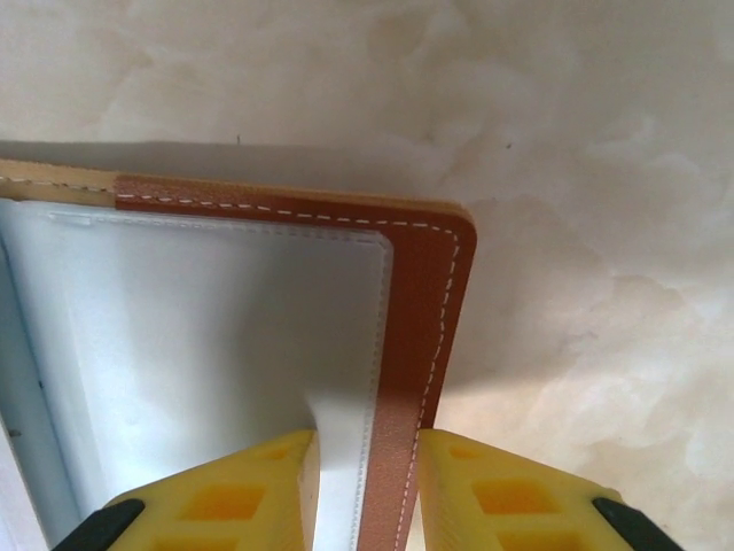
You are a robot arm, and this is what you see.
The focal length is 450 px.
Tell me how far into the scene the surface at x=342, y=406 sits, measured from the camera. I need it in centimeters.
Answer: 9.2
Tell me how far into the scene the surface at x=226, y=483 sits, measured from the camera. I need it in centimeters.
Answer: 7.0
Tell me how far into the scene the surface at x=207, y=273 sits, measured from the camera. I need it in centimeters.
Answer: 7.8
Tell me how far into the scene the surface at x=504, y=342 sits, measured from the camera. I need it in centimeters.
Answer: 10.0
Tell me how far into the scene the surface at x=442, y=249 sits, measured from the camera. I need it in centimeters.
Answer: 7.6
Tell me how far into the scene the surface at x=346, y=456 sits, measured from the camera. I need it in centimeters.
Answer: 9.9
